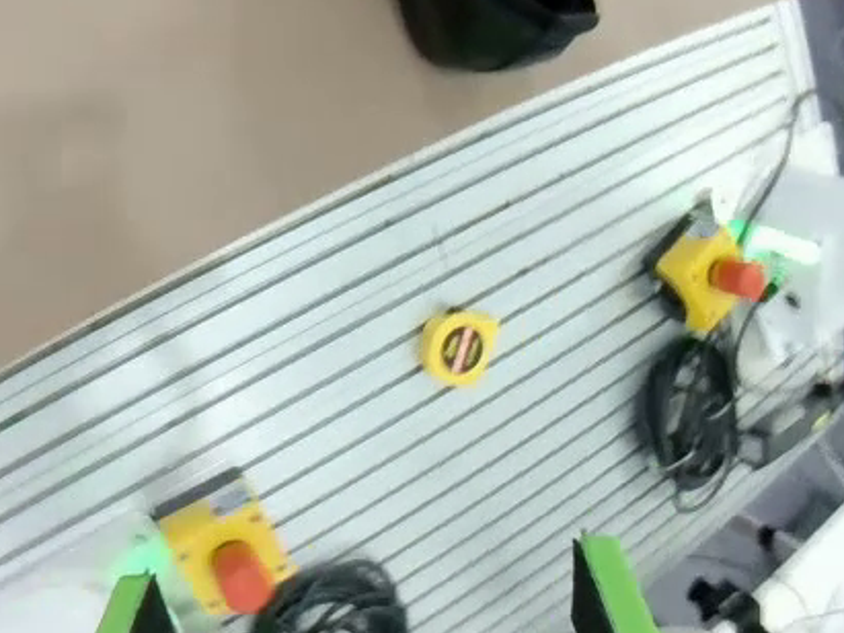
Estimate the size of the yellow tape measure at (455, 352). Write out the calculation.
Actual size ≈ 5.7 cm
Endpoints: (450, 382), (464, 311)
Size in the image = √((464 - 450)² + (382 - 311)²) = 72 px
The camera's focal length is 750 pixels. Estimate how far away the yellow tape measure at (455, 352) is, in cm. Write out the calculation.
Depth = focal length × actual size / size in the image = 750 × 5.7 / 72 = 59.4 cm
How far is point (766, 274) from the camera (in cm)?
69.6
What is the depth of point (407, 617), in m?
0.634
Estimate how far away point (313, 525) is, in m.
0.603
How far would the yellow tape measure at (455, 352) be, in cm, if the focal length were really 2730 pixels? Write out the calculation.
Depth = focal length × actual size / size in the image = 2730 × 5.7 / 72 = 216.1 cm
